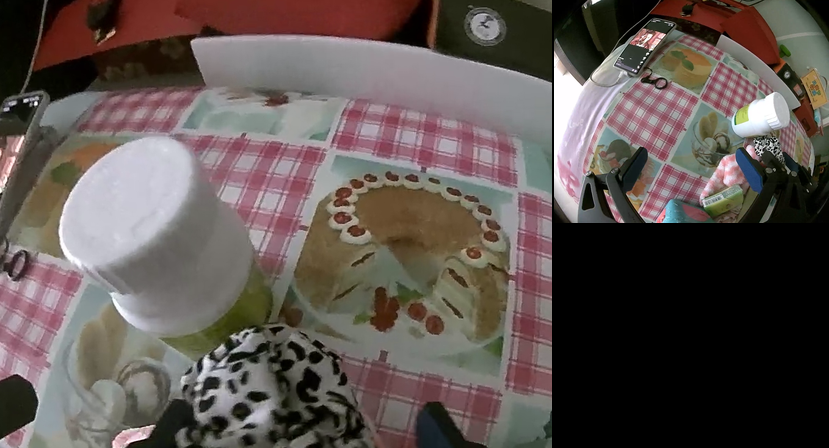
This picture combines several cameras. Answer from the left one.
Query: Estimate the camera's range to pixel [423, 393].
Result: 145 mm
Query: Estimate the camera's range to the leopard-print scrunchie @ [278, 442].
Result: 85 mm
Query: Estimate the camera's range to the white board @ [418, 82].
Result: 264 mm
Query: Estimate the camera's range to the white bottle @ [156, 235].
Result: 94 mm
Query: Estimate the camera's range to pixel [323, 305].
Result: 180 mm
Query: Estimate the camera's range to pixel [74, 253].
Result: 98 mm
Query: In terms of distance to the camera, which is greater: pixel [274, 165] or pixel [485, 352]?
Result: Pixel [274, 165]
Query: distance from pixel [485, 352] to the white board @ [418, 82]?
Result: 207 mm
